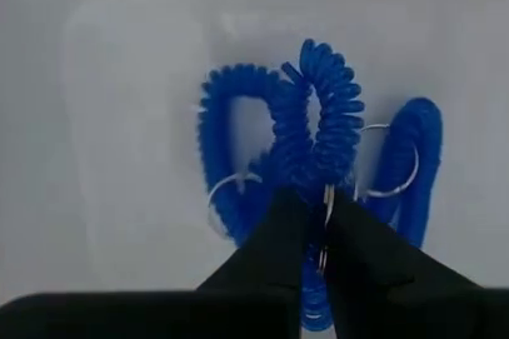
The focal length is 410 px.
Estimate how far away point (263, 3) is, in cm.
12.7
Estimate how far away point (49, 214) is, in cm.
15.0
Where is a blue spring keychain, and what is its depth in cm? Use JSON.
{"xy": [307, 163], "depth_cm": 11.4}
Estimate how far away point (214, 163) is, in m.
0.131
